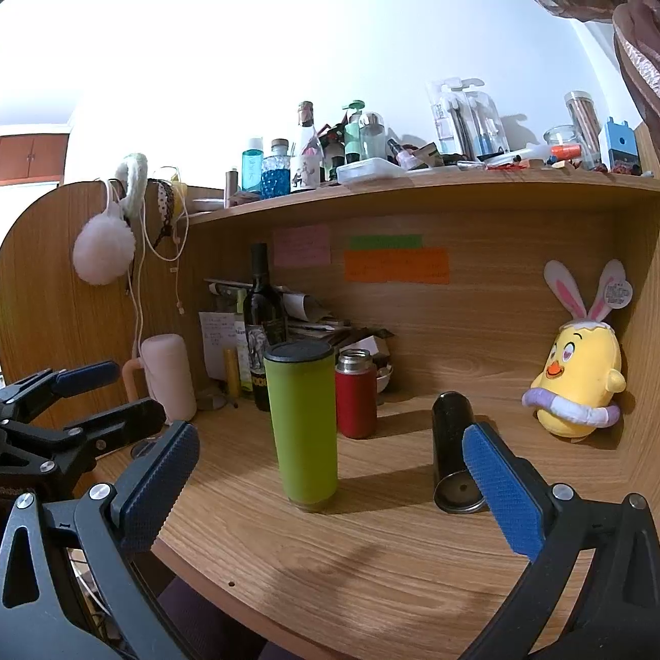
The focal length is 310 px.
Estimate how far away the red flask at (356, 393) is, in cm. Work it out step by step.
Physical size ~ 13.6 cm
Edges: (355, 349), (358, 439)
Apparent size = sqrt((358 - 355)**2 + (439 - 349)**2) = 90 px
Distance from the camera = focal length * physical size / apparent size = 310 * 13.6 / 90 = 46.8 cm
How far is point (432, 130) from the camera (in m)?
0.48
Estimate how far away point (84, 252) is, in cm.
36.1
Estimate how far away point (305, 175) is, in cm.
41.4
